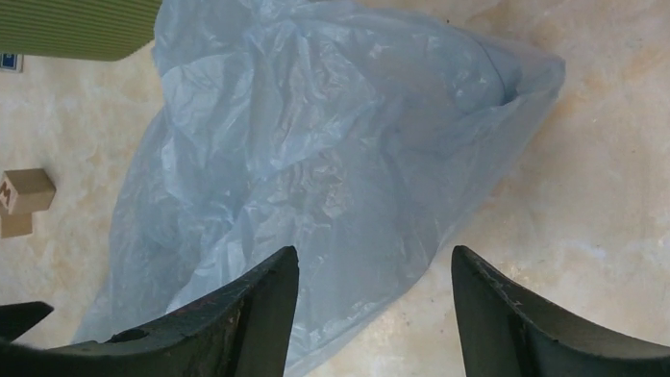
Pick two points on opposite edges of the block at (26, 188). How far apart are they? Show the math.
Real size: about 4.1 cm
Opposite edges: (25, 169), (28, 213)
Apparent size = sqrt((28 - 25)^2 + (213 - 169)^2) = 44 px
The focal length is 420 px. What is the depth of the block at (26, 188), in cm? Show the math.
Depth = focal length * real size / apparent size = 420 * 4.1 / 44 = 39.1 cm
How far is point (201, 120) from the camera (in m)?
0.262
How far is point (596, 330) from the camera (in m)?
0.078
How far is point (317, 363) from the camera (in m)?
0.270
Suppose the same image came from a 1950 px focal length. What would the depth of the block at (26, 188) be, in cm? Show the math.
Depth = focal length * real size / apparent size = 1950 * 4.1 / 44 = 181.7 cm
